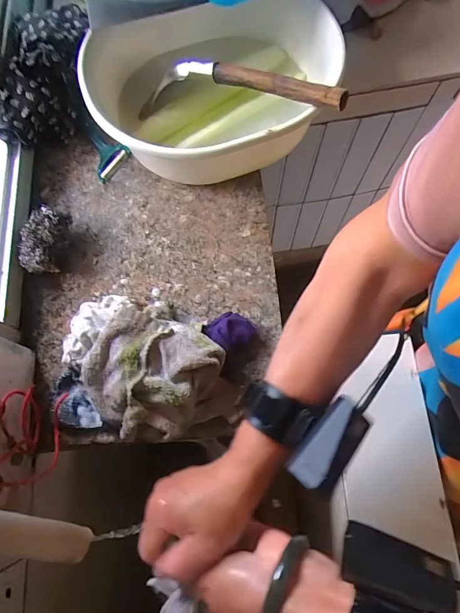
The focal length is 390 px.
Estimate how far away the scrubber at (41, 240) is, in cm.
49.3
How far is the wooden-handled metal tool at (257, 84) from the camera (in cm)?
47.4
